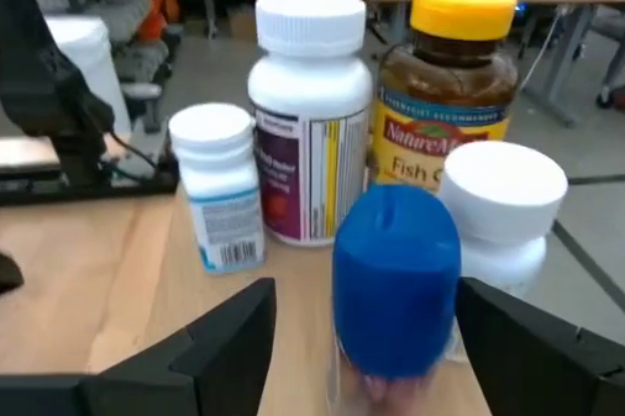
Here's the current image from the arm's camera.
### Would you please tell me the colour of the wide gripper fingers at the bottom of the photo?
Black

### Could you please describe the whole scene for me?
Several supplement and pill bottles stand together on a light wooden surface, with a blue-topped container in front of them between two dark gripper fingers. Some black equipment is at the left, and a grey floor with furniture legs is visible in the background.

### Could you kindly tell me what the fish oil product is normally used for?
Taking as a dietary supplement

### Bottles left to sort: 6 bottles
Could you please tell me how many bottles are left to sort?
6 bottles

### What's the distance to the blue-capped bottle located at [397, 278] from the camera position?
11.0 centimetres.

